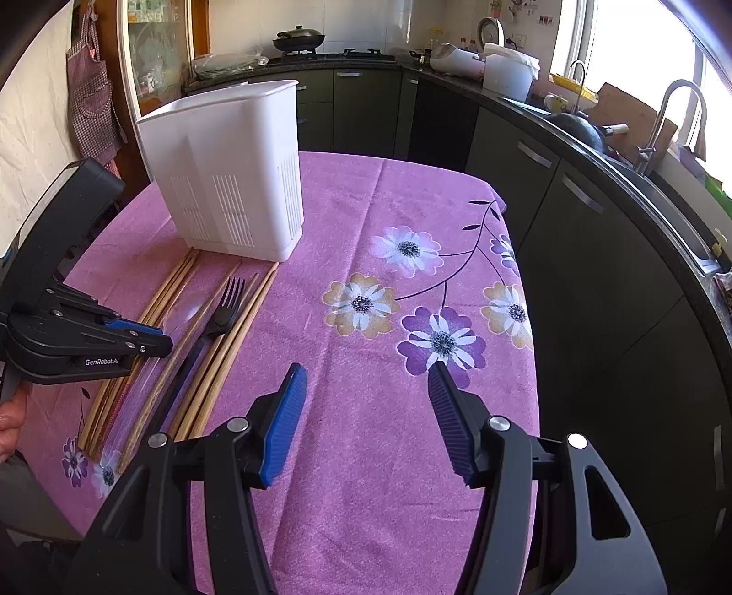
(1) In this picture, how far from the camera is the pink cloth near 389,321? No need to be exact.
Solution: The distance from the camera to the pink cloth near 389,321 is 226 millimetres.
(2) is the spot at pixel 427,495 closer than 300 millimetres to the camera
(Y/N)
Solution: Y
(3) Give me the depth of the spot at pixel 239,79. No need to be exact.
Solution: The z-distance from the camera to the spot at pixel 239,79 is 1114 millimetres.
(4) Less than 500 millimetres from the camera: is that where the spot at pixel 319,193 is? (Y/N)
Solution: Y
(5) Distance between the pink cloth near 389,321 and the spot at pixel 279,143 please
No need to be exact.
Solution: The pink cloth near 389,321 and the spot at pixel 279,143 are 162 millimetres apart.
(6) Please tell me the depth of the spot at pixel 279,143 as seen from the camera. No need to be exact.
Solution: The spot at pixel 279,143 sits 175 millimetres from the camera.
